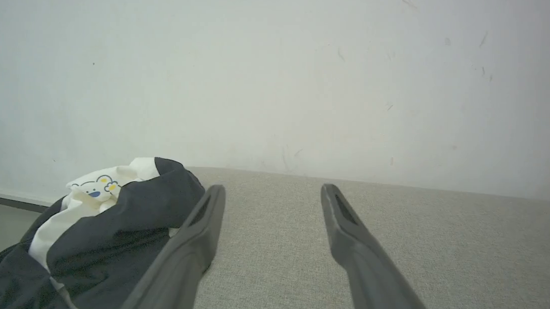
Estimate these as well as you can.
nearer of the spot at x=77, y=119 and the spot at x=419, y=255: The spot at x=419, y=255.
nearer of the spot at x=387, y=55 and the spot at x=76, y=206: The spot at x=76, y=206.
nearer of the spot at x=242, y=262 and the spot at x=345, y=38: The spot at x=242, y=262.
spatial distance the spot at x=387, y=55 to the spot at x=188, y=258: 54 cm.
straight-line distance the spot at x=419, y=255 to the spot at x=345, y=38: 41 cm.
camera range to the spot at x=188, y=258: 7 cm.
